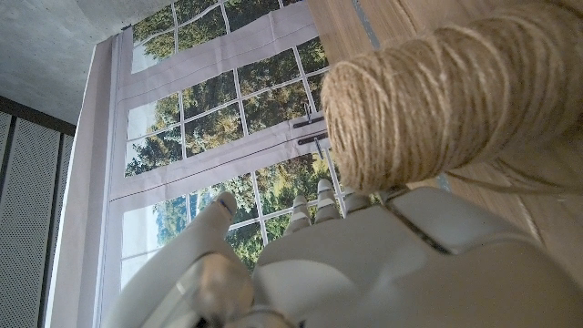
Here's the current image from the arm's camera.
1. What distance separates the surface at (147,97) from the camera (centimetres)?
70.8 cm
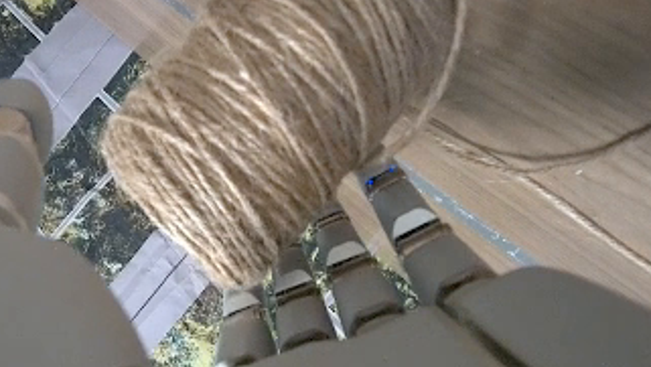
2. What distance separates the surface at (151,341) from the camera (centimetres)?
51.1 cm
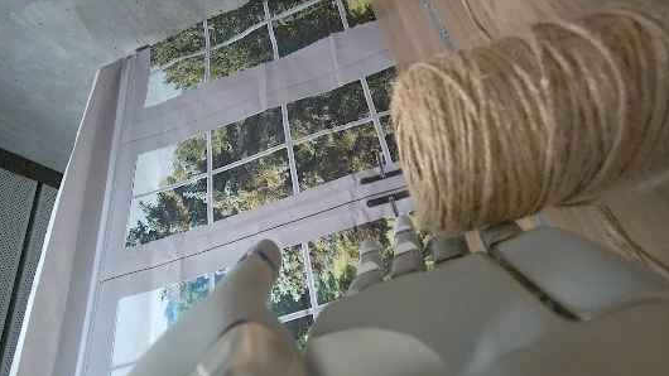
3. What distance separates the surface at (126,95) from the camera (centimetres)?
88.7 cm
